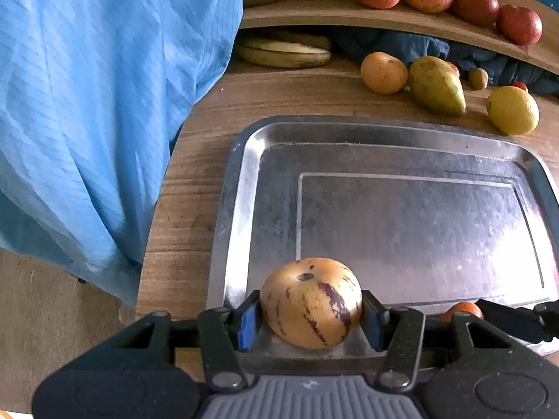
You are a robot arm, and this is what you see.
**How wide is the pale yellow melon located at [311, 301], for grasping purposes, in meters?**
roughly 0.048 m

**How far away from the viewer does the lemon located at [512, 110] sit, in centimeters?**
It's 22.0 cm away.

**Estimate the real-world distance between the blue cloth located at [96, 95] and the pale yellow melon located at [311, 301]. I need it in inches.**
About 8.2 in.

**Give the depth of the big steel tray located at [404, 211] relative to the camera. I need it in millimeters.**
That's 207 mm.

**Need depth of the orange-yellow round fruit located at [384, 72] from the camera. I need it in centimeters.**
That's 24.2 cm.

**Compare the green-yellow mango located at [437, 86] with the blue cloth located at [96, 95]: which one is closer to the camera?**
The blue cloth is nearer the lens.

